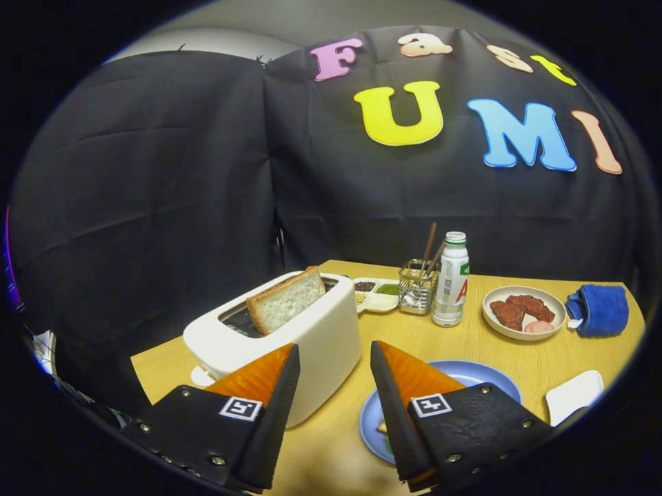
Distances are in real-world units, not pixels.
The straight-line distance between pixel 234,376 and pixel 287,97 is 1164 millimetres.
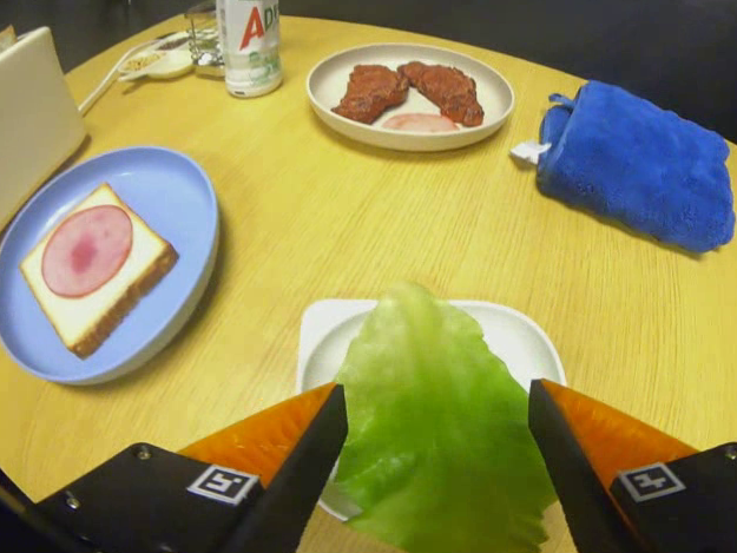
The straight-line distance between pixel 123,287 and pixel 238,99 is 309 millimetres.
